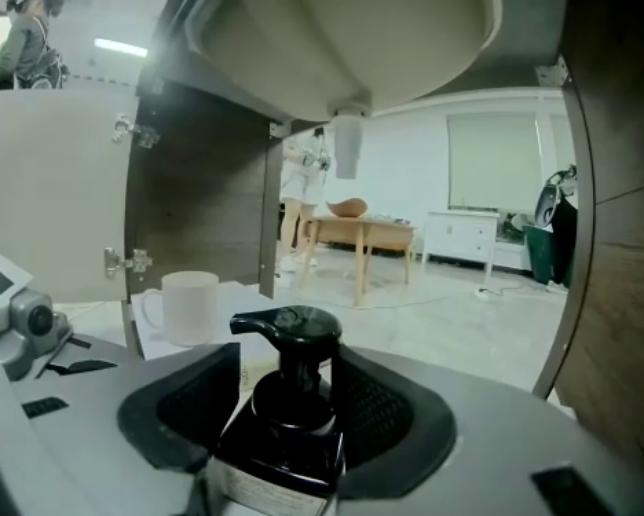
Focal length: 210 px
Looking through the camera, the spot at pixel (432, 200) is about 134.4 inches away.
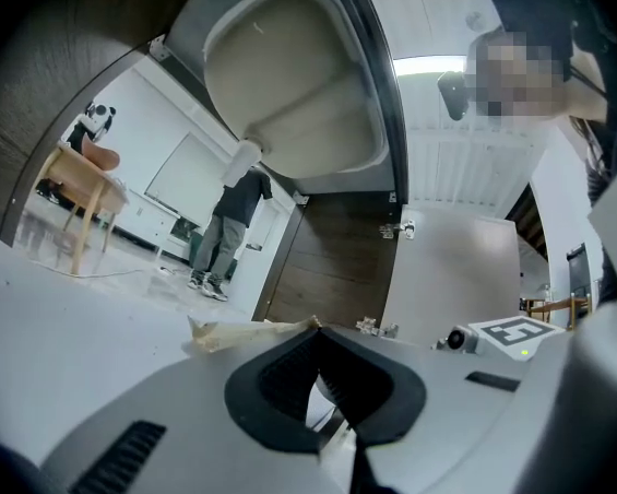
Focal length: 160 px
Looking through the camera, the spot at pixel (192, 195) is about 125.9 inches away.
